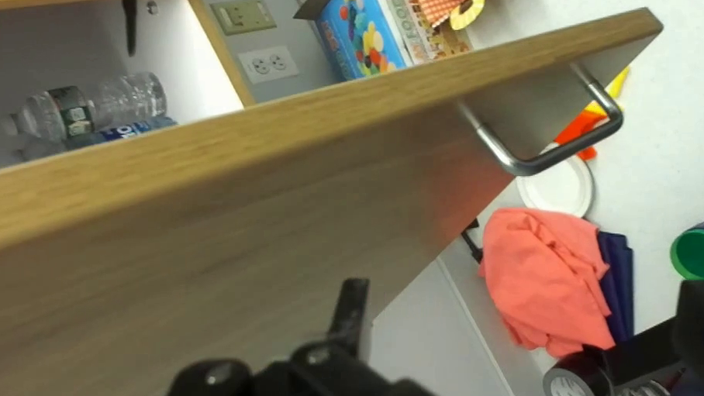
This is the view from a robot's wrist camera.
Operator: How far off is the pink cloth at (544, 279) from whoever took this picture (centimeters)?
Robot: 102.2 cm
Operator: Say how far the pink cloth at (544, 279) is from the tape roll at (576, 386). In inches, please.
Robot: 8.2 in
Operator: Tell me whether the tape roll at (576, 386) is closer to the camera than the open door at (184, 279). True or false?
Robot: False
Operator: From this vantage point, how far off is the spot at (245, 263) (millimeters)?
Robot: 227 mm
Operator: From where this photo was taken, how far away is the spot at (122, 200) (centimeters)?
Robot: 14.4 cm
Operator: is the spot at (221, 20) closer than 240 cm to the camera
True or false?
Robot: True
